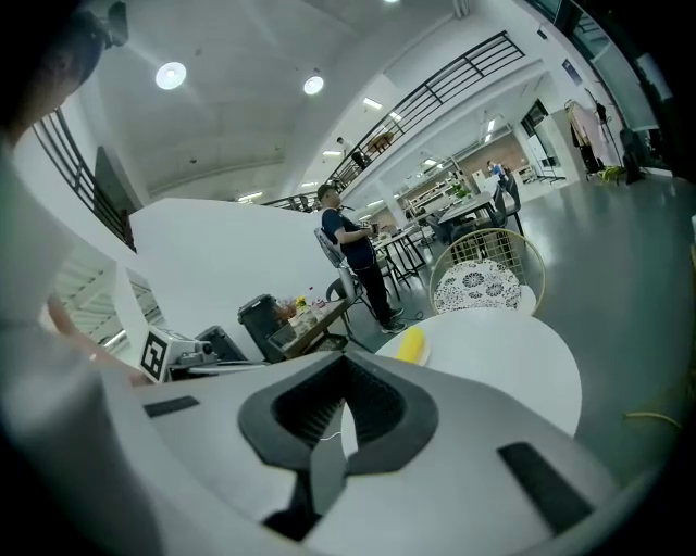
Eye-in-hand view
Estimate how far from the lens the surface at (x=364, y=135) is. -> Roughly 423 centimeters from the viewpoint.
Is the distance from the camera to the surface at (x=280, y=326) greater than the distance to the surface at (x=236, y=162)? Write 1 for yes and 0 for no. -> 0
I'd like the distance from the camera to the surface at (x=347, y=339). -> 143 centimeters.
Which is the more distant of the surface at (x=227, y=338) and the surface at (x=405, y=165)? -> I think the surface at (x=405, y=165).
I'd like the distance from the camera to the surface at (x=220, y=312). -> It's 205 centimeters away.
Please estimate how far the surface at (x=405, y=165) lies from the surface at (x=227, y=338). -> Looks like 563 centimeters.
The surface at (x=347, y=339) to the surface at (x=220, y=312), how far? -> Best guess: 197 centimeters.
